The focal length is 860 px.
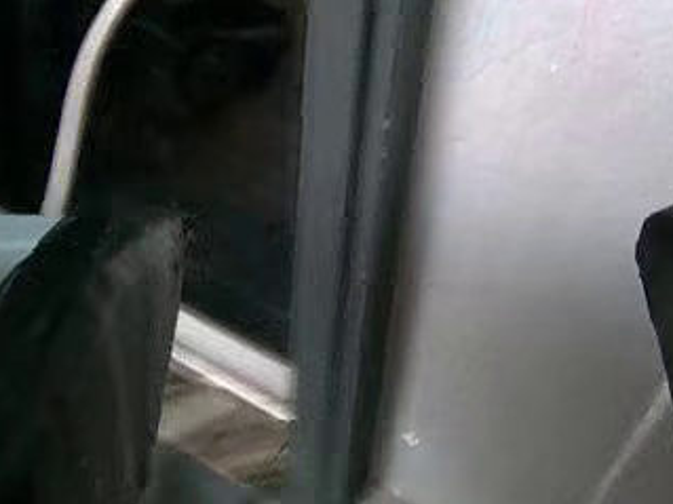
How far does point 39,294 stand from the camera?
74mm

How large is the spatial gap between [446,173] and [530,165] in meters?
0.069

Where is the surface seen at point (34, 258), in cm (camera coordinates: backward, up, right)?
(-8.0, 0.0, -2.8)

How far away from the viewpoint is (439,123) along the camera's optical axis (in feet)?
2.020

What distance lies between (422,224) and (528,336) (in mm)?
118

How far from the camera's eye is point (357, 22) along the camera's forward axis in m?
0.566

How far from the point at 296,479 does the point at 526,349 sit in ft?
0.998

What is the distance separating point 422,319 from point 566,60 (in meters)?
0.267

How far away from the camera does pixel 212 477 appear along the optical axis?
3.193 feet

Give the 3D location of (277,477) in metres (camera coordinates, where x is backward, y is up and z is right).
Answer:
(-0.953, -0.241, -0.064)

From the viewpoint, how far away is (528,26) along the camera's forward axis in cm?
54.1

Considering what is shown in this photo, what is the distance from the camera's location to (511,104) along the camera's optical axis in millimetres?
576

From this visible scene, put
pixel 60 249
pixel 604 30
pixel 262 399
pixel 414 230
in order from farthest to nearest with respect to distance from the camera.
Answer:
1. pixel 262 399
2. pixel 414 230
3. pixel 604 30
4. pixel 60 249

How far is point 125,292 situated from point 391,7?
503mm

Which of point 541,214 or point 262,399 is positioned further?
point 262,399

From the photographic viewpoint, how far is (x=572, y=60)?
535 mm

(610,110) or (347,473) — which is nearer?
(610,110)

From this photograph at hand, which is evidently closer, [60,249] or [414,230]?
[60,249]

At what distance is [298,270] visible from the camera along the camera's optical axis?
0.724m

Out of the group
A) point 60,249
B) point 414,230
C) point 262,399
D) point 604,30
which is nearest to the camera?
point 60,249

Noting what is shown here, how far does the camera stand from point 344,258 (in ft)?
2.270

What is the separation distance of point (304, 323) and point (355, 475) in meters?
0.178

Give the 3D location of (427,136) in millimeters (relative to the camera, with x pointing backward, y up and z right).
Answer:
(-629, 86, 67)
